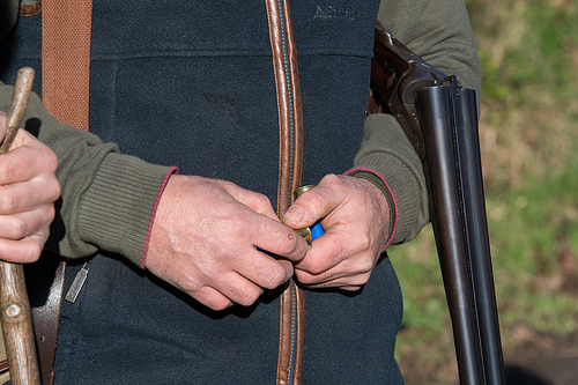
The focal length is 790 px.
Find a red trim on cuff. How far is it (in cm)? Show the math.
Location: (154, 213)
Edge pixels: (141, 267), (170, 168)
Span in pixels = √((170 - 141)² + (267 - 168)²) = 103 px
Physical span ≈ 9.3 cm
Distance = focal length · physical span / span in pixels = 790 · 9.3 / 103 = 71.3 cm
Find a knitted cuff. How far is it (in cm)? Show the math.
Location: (121, 205)
Edge pixels: (106, 250), (136, 158)
Span in pixels = √((136 - 106)² + (250 - 158)²) = 97 px
Physical span ≈ 8.4 cm
Distance = focal length · physical span / span in pixels = 790 · 8.4 / 97 = 68.4 cm
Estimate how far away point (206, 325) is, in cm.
75.7
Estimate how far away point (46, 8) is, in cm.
72.3
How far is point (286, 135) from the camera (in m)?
0.77
